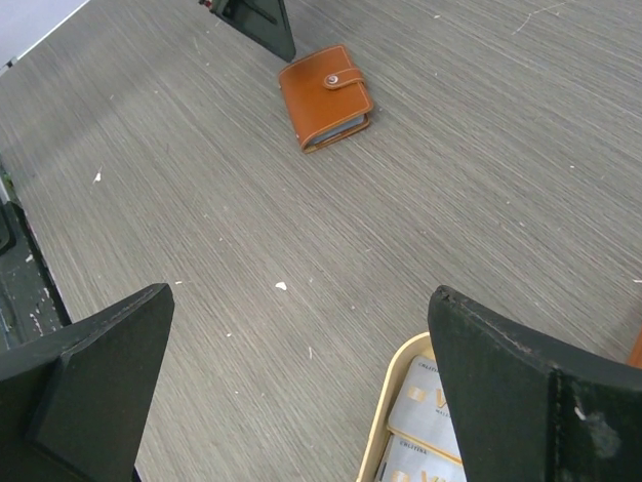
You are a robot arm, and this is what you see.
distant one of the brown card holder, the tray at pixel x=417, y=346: the brown card holder
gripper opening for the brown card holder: 8 cm
